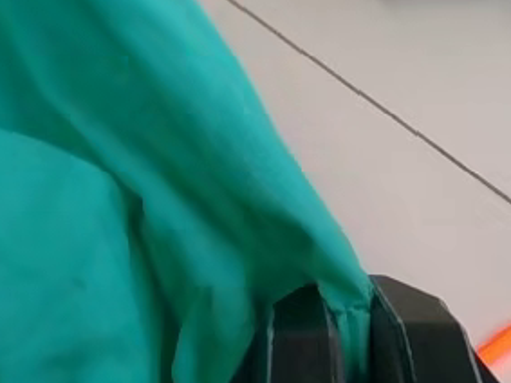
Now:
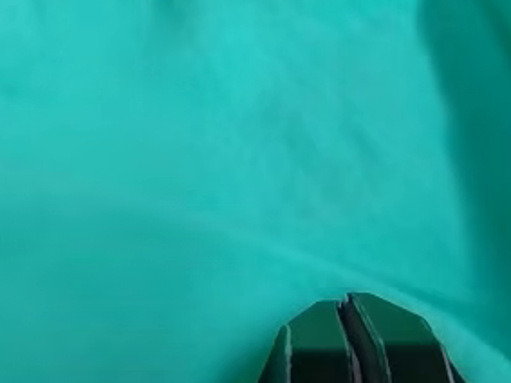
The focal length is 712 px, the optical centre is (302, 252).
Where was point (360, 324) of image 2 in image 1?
on the gripper
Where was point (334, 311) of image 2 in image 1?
on the gripper
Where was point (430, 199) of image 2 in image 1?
out of view
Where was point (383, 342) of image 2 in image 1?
on the gripper
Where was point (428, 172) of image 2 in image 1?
out of view
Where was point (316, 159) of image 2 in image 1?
out of view
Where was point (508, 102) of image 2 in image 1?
out of view
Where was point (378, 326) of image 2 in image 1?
on the gripper
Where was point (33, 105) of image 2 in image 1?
out of view
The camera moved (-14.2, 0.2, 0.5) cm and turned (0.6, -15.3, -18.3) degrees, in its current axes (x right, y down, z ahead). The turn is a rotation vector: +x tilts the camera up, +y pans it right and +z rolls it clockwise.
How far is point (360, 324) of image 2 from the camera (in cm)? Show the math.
Match in image 1: it moves with the camera, so can't triangulate
Estimated depth ≈ 8.1 cm
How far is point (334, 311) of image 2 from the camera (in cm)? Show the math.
Match in image 1: it moves with the camera, so can't triangulate
Estimated depth ≈ 8.4 cm
